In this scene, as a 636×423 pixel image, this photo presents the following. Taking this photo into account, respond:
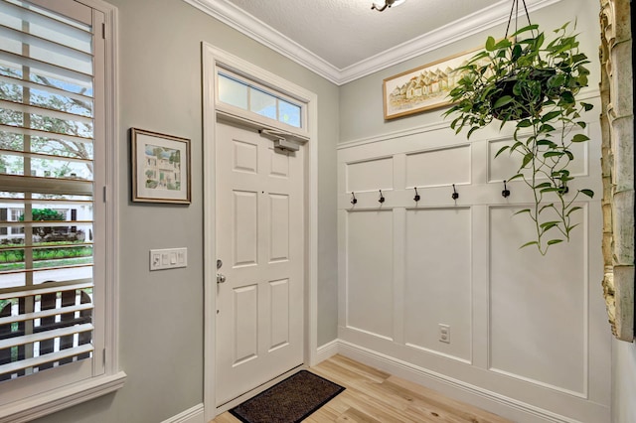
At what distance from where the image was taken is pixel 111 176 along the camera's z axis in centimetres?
146

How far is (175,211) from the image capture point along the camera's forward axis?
1.71 metres

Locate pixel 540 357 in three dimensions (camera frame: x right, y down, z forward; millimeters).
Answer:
(1333, 880, 1777)

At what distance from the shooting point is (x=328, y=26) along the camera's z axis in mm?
2137

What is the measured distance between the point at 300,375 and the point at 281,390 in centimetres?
23

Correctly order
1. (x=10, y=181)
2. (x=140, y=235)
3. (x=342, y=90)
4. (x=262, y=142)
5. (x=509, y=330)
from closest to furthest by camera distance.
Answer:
(x=10, y=181)
(x=140, y=235)
(x=509, y=330)
(x=262, y=142)
(x=342, y=90)

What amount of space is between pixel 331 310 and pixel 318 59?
2.24m

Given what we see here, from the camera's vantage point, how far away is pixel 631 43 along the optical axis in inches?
21.8

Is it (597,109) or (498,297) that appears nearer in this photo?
(597,109)

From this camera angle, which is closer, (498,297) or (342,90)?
(498,297)

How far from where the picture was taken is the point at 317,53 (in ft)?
8.17

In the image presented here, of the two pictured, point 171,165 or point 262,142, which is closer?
point 171,165

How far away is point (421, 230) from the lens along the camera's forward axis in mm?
2277

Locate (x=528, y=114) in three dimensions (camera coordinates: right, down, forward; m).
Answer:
(1.01, -0.46, 1.42)

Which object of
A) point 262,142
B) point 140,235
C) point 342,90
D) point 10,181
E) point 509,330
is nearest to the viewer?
point 10,181

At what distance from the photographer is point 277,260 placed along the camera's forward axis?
2.37m

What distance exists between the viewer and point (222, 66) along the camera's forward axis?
6.40 ft

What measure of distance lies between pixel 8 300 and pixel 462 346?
2487 millimetres

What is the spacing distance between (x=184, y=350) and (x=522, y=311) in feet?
6.77

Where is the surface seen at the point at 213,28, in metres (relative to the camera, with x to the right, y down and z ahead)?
(-0.67, -1.17, 1.89)

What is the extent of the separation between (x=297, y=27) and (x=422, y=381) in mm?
2781

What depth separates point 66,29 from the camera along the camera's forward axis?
4.42ft

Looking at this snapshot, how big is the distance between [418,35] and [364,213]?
146 centimetres
